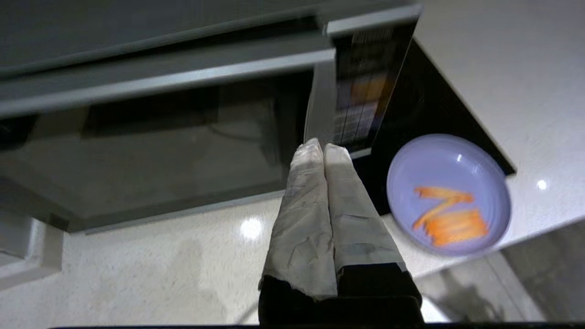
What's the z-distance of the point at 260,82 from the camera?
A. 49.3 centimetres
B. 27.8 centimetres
B.
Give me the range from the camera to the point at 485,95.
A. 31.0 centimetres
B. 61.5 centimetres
B.
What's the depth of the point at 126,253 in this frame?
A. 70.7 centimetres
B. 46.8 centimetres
B.
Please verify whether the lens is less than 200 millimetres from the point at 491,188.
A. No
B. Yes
A.
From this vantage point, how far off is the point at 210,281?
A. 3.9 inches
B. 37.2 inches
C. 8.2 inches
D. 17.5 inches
D.
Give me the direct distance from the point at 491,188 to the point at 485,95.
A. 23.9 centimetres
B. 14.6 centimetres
A.
